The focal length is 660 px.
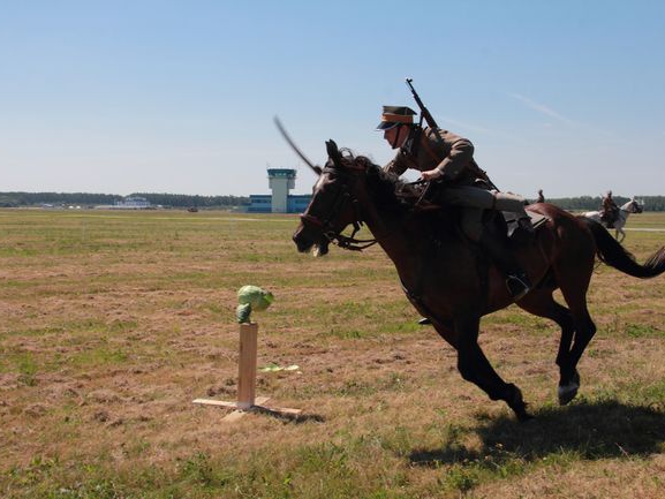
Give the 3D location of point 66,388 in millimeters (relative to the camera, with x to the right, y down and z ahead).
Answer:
(-3423, 1793, 8481)

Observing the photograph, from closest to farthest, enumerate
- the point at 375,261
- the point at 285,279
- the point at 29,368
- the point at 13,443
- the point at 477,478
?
the point at 477,478
the point at 13,443
the point at 29,368
the point at 285,279
the point at 375,261

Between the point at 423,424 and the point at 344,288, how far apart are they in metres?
11.4

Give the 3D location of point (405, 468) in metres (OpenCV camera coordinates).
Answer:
(0.62, 1.87, 5.66)

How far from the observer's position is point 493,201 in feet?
22.2

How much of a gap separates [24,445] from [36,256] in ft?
68.4

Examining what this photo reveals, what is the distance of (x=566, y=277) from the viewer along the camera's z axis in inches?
301

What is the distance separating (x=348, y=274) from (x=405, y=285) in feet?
47.8

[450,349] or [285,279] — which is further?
[285,279]

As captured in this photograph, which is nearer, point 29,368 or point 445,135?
point 445,135

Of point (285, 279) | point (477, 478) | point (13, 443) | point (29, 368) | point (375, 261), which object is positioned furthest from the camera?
point (375, 261)

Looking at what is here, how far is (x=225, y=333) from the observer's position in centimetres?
1218

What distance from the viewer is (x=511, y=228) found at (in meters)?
6.87

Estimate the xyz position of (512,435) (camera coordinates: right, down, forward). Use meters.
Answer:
(1.74, 1.80, 6.42)

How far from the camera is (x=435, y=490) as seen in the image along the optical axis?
5.16 metres

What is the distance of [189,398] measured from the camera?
8260 mm

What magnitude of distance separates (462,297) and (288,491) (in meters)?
2.45

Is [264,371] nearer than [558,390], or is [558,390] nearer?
[558,390]

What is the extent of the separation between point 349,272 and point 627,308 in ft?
30.6

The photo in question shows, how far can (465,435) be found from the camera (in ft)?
21.4

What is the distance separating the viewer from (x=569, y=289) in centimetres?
767

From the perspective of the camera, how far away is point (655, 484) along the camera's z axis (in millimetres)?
4894

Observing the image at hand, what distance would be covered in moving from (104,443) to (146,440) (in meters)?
0.40
